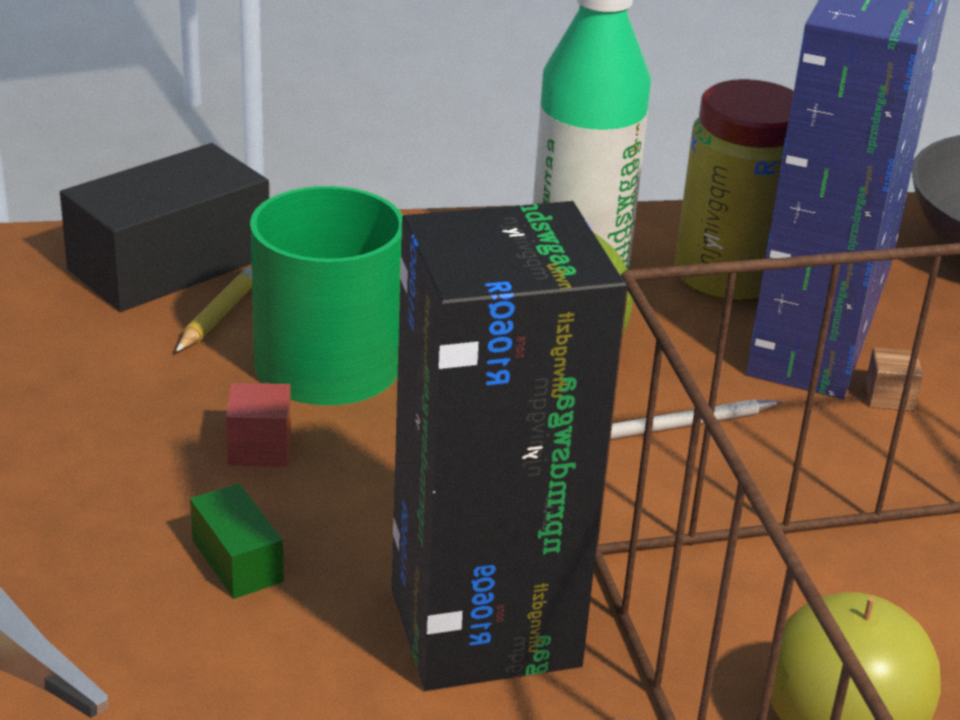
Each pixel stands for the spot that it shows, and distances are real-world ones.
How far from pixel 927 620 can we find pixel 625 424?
184 mm

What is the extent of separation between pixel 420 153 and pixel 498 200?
19.4 centimetres

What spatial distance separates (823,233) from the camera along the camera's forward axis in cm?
86.5

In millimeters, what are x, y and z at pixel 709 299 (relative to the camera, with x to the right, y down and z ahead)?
(134, -35, 991)

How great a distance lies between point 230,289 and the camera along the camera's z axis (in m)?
0.954

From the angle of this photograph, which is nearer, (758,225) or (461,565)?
(461,565)

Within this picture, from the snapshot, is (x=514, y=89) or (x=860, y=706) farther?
(x=514, y=89)

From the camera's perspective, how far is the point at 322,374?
87.3 cm

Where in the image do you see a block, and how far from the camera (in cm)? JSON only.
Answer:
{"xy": [237, 540], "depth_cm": 75.3}

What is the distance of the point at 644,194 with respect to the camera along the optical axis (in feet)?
8.837

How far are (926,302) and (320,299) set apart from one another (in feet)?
0.962

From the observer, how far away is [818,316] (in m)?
0.891

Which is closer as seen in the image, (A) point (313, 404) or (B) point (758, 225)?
(A) point (313, 404)

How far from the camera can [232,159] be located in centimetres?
99.3

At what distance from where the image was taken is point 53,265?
98.6cm

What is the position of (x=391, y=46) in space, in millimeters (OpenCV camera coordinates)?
(-163, -576, 3122)

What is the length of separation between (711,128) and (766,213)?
58 millimetres

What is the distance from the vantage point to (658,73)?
308.2cm
